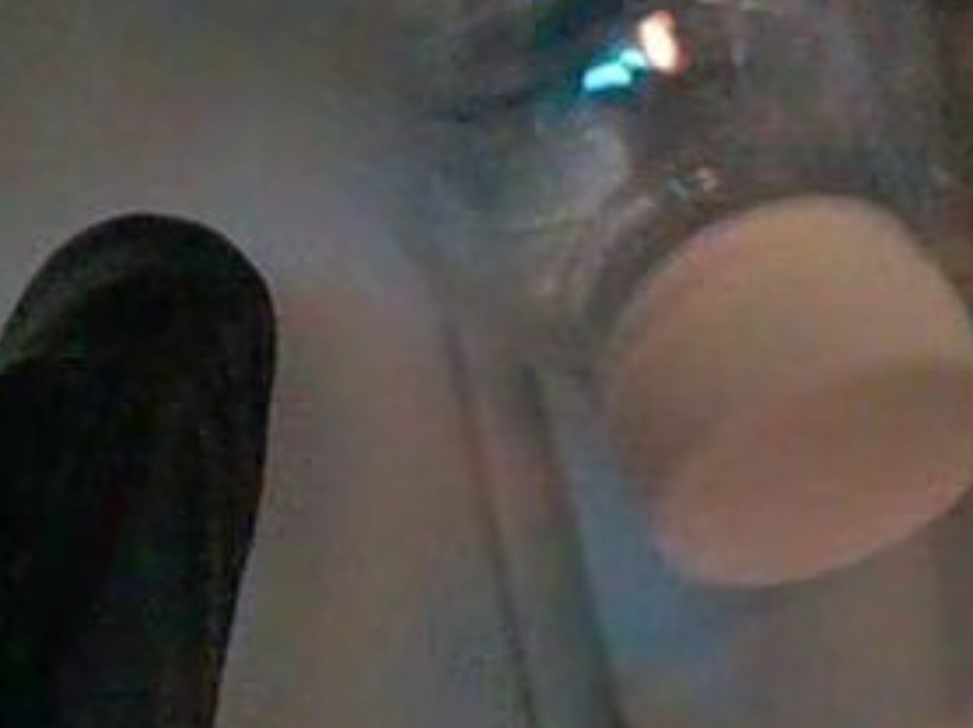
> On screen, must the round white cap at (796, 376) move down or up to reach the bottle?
up
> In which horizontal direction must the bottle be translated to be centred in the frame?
left
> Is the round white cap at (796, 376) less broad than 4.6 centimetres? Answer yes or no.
yes
